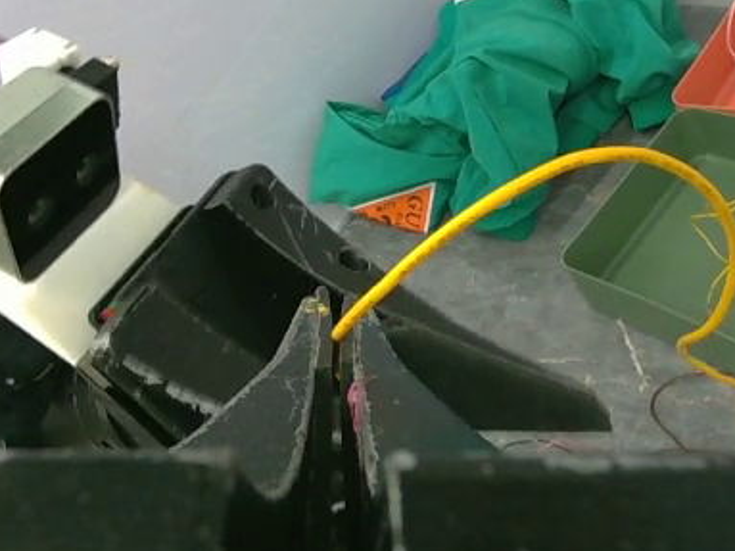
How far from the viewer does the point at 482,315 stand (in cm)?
68.8

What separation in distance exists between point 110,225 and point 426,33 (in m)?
0.80

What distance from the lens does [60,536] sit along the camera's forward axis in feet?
0.10

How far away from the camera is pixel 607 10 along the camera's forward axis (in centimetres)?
66.7

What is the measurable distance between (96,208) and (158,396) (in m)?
0.06

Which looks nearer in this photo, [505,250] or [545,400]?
[545,400]

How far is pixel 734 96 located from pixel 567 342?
0.930ft

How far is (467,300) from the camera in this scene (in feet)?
2.32

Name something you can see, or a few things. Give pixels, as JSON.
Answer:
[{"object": "yellow cable", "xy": [544, 169]}]

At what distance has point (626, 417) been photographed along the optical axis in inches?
22.14

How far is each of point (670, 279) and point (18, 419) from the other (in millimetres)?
507

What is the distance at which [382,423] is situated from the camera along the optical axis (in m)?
0.09

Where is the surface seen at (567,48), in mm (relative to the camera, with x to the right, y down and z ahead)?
(181, -205, 668)

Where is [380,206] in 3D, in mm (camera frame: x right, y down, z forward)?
(14, -75, 805)

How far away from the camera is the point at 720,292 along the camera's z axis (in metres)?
0.58

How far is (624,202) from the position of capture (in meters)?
0.63

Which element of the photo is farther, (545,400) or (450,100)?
(450,100)

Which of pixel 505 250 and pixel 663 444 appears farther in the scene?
pixel 505 250
